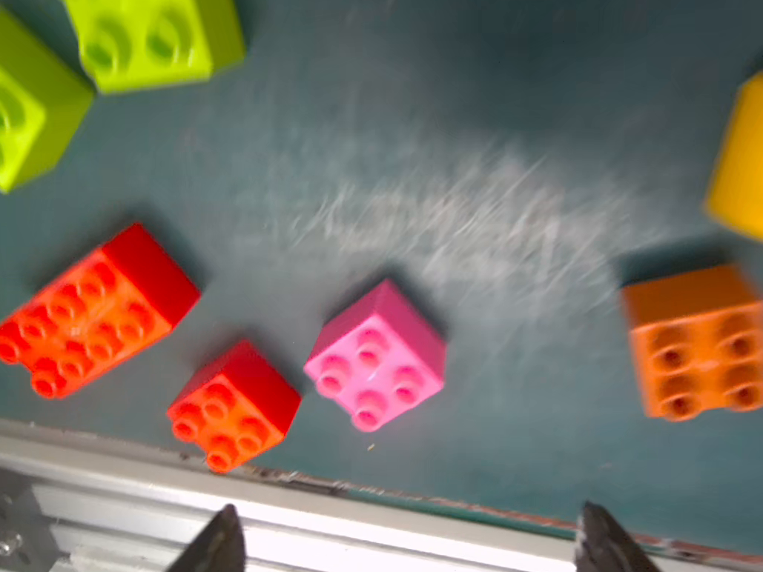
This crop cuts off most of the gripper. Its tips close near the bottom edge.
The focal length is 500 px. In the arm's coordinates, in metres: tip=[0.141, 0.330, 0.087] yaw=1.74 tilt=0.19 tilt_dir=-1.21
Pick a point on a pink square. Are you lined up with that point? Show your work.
Pink square: at (376, 356)
Where the gripper would land: (439, 302)
Error right in the image ≈ -0.016 m
Error up in the image ≈ -0.007 m
Image right, in the arm's axes = (cos(yaw), sin(yaw)) = (cos(1.74), sin(1.74)) = (-0.168, 0.986)
Image up, in the arm's axes = (-sin(yaw), cos(yaw)) = (-0.986, -0.168)
Move = error right × image right + error up × image up = -0.016 × (-0.168, 0.986) + (-0.007) × (-0.986, -0.168) = (0.010, -0.015) m
Goal = tip + move = (0.141, 0.330) + (0.010, -0.015) = (0.151, 0.315) m
Length of the move = √(0.010² + (-0.015)²) = 0.018 m
Lined up (within 0.02 m)? 0.018 < 0.02, so yes
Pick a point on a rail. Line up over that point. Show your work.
Rail: at (406, 548)
Where the gripper would land: (439, 302)
Error right in the image ≈ -0.008 m
Error up in the image ≈ -0.124 m
Image right, in the arm's axes = (cos(yaw), sin(yaw)) = (cos(1.74), sin(1.74)) = (-0.168, 0.986)
Image up, in the arm's axes = (-sin(yaw), cos(yaw)) = (-0.986, -0.168)
Move = error right × image right + error up × image up = -0.008 × (-0.168, 0.986) + (-0.124) × (-0.986, -0.168) = (0.124, 0.013) m
Goal = tip + move = (0.141, 0.330) + (0.124, 0.013) = (0.265, 0.343) m
Length of the move = √(0.124² + 0.013²) = 0.125 m
Already lined up (within 0.02 m)? 0.125 ≥ 0.02, so no
